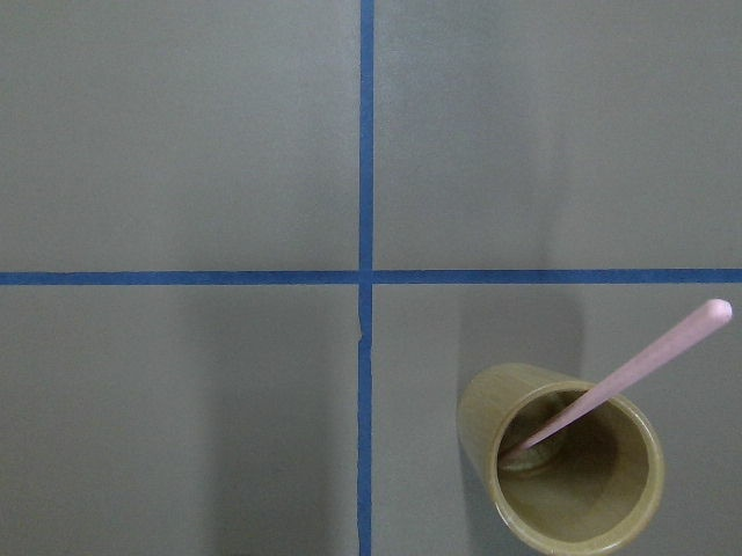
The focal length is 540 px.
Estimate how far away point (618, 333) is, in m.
0.380
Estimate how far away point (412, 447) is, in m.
0.382
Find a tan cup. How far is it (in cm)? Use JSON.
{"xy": [568, 487], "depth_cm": 31.9}
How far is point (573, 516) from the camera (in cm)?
28.3
